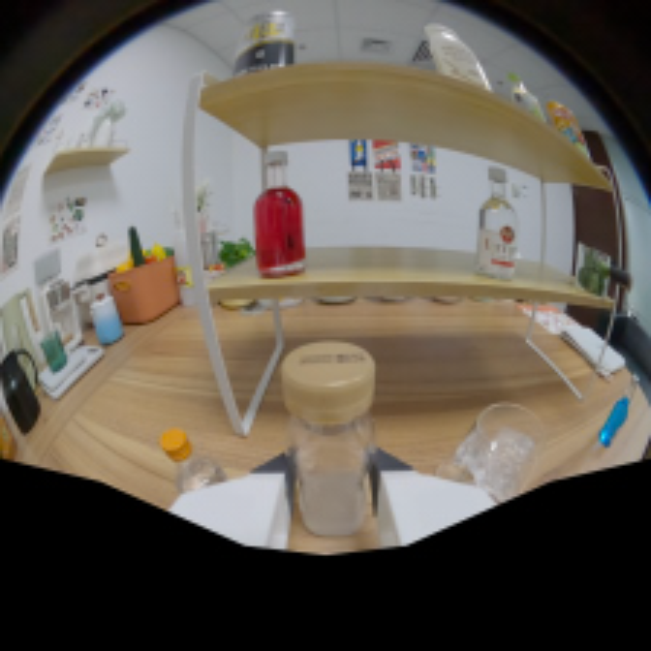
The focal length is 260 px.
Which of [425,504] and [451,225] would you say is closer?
[425,504]

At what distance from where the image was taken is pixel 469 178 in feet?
5.202

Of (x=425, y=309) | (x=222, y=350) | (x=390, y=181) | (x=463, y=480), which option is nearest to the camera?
(x=463, y=480)

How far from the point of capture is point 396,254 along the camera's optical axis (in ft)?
0.901

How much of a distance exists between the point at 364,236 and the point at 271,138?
1743 mm

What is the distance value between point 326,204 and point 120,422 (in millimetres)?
1918

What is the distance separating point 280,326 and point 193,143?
30.8 cm

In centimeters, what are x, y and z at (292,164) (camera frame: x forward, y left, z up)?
(167.3, 26.2, 127.3)

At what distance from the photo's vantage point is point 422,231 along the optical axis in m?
1.823

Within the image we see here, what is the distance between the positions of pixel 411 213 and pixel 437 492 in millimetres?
2054

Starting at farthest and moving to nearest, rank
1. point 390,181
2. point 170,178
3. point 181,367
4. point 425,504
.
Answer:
point 390,181
point 170,178
point 181,367
point 425,504

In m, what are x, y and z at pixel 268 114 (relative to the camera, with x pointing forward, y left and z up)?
(0.174, 0.055, 0.206)

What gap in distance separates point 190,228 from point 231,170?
6.762 feet

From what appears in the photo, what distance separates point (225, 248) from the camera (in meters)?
1.283

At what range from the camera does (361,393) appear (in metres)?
0.086

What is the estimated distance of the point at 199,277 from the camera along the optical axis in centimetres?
16.7

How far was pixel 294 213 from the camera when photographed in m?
0.170

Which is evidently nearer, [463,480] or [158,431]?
[463,480]

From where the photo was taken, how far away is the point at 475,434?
137 millimetres

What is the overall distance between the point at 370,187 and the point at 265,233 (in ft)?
6.185

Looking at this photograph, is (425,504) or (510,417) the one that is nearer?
(425,504)

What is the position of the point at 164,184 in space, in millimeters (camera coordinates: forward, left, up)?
(931, 818, 725)

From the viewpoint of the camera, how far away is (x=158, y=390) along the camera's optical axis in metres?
0.304
